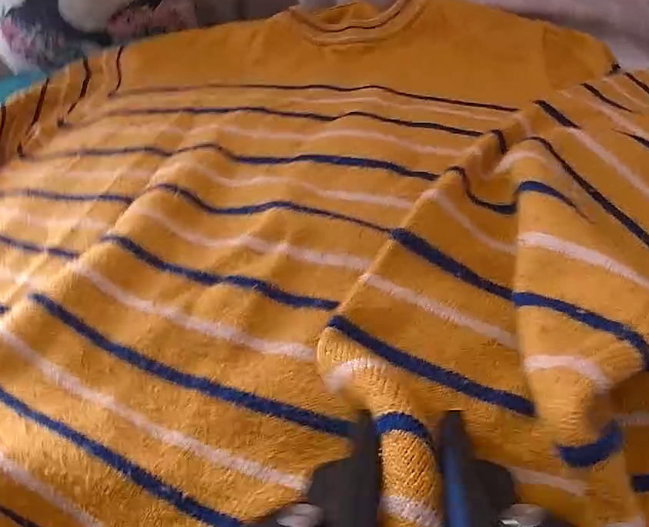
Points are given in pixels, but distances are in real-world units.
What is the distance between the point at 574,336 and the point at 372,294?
6.6 centimetres

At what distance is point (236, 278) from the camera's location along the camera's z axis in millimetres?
180

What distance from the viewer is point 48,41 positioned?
0.483 m

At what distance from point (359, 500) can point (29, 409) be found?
0.419 ft

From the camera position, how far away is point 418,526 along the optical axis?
0.080 meters

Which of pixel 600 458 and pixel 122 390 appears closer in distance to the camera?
pixel 600 458

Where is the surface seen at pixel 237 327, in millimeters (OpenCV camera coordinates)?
(-30, 22, 162)

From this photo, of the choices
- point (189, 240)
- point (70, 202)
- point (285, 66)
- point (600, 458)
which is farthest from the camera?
point (285, 66)

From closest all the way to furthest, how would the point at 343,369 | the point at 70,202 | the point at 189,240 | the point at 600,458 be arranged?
the point at 600,458, the point at 343,369, the point at 189,240, the point at 70,202

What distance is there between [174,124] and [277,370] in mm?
204

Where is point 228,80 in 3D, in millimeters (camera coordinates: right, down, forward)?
(-74, -134, 327)

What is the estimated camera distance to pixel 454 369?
0.130 m

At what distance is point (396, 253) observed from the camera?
166 mm

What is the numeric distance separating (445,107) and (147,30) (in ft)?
1.285

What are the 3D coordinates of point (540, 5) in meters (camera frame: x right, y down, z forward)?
(0.160, -0.209, 0.305)

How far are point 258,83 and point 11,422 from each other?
0.260m

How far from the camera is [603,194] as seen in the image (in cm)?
16.3

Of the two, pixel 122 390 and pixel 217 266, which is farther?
pixel 217 266

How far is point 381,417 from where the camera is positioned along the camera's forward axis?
10.9 centimetres

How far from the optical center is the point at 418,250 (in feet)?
0.547

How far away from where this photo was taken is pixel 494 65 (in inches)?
10.85

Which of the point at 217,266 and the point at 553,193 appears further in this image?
the point at 217,266
